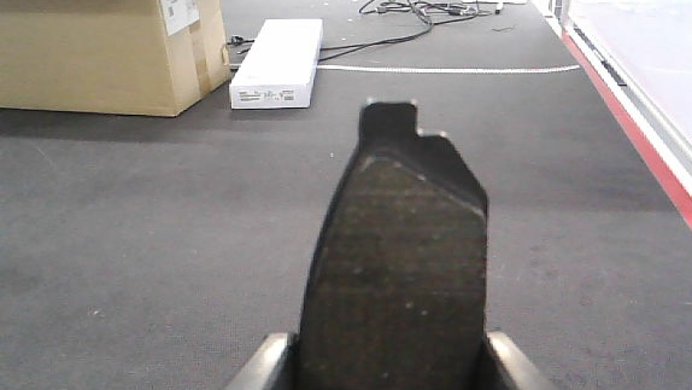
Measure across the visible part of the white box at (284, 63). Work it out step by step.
Real span ≈ 14.4 cm
Edges: (241, 63), (316, 63)
Span in the image = 316 − 241 = 75 px
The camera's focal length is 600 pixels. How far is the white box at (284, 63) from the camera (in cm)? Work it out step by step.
Depth = focal length × real span ÷ span in the image = 600 × 14.4 ÷ 75 = 115.2 cm
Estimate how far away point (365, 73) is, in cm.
127.1
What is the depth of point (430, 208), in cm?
11.8
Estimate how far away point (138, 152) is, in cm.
89.6
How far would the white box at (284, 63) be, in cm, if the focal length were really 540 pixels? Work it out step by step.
Depth = focal length × real span ÷ span in the image = 540 × 14.4 ÷ 75 = 103.7 cm
